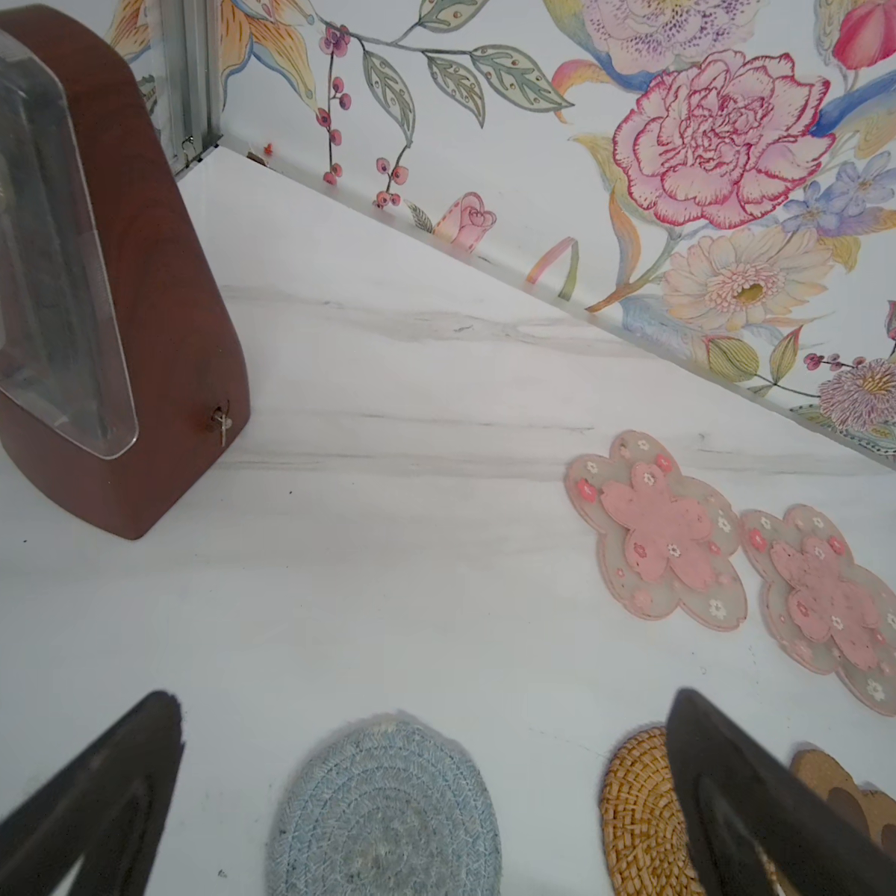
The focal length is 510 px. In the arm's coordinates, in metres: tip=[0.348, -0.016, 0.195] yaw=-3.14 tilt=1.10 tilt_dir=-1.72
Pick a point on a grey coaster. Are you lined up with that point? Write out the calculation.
Grey coaster: at (381, 814)
Spot straight below the gripper: (309, 784)
Error right in the picture ≈ 0.036 m
Error up in the picture ≈ -0.011 m
Picture right, in the arm's axes = (cos(yaw), sin(yaw)) = (cos(-3.14), sin(-3.14)) = (-1.000, -0.002)
Picture up, in the arm's axes = (-sin(yaw), cos(yaw)) = (0.002, -1.000)
Move = error right × picture right + error up × picture up = 0.036 × (-1.000, -0.002) + (-0.011) × (0.002, -1.000) = (-0.036, 0.011) m
Goal = tip + move = (0.348, -0.016) + (-0.036, 0.011) = (0.312, -0.005) m
Length of the move = √((-0.036)² + 0.011²) = 0.038 m
Lined up (within 0.02 m)? 0.038 ≥ 0.02, so no
